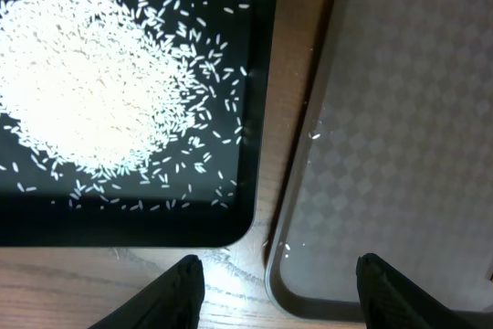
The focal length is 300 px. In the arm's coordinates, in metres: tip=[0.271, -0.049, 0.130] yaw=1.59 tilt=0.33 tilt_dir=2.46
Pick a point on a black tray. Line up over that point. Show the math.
Black tray: at (414, 172)
Going straight down, the gripper lands at: (238, 173)
Offset right in the picture: about 0.152 m
Offset up in the picture: about -0.005 m
Picture right, in the arm's axes = (cos(yaw), sin(yaw)) = (cos(1.59), sin(1.59)) = (-0.019, 1.000)
Picture up, in the arm's axes = (-sin(yaw), cos(yaw)) = (-1.000, -0.019)
Move = offset right * picture right + offset up * picture up = 0.152 * (-0.019, 1.000) + (-0.005) * (-1.000, -0.019) = (0.002, 0.152) m
Goal = tip + move = (0.271, -0.049) + (0.002, 0.152) = (0.273, 0.103) m
Length of the move = sqrt(0.002^2 + 0.152^2) = 0.152 m
Lined up before the move (within 0.02 m)? 0.152 >= 0.02, so no
